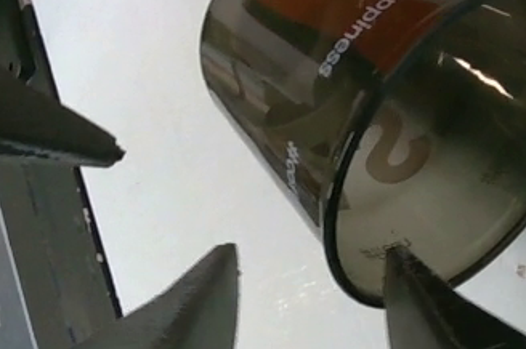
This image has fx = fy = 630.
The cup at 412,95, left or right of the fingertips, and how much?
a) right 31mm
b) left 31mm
a
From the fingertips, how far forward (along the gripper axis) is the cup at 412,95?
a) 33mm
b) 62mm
b
